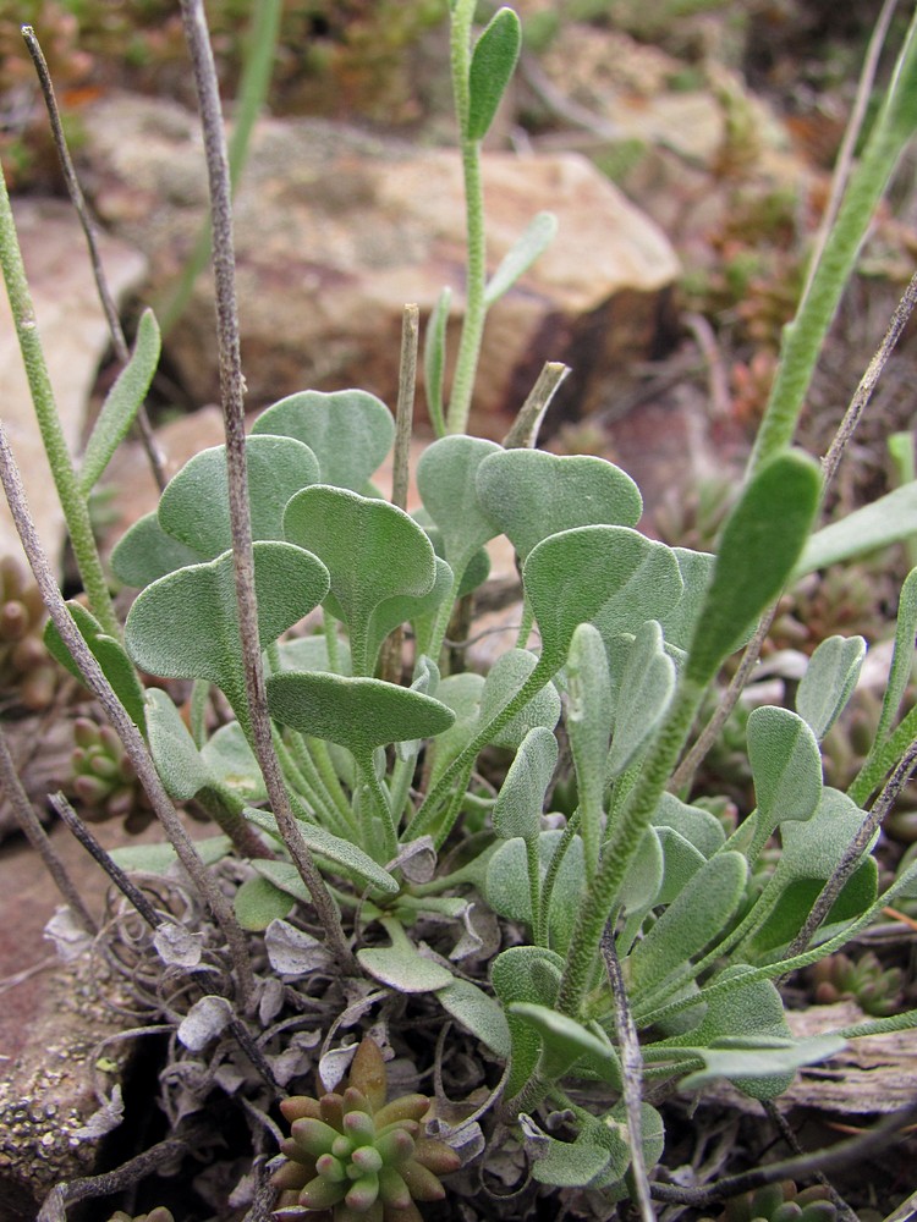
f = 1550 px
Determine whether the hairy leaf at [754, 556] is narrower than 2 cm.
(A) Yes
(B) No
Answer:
A
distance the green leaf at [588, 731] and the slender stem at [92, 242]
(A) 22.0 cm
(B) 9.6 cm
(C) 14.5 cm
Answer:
C
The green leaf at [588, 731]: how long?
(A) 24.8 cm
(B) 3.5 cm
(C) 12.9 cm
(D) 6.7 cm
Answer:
B
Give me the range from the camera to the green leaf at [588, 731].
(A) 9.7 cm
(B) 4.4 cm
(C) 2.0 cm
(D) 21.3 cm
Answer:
D
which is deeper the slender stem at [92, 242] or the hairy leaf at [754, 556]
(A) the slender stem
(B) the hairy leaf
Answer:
A
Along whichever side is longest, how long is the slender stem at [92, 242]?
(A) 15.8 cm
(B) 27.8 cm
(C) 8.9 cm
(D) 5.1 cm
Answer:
C
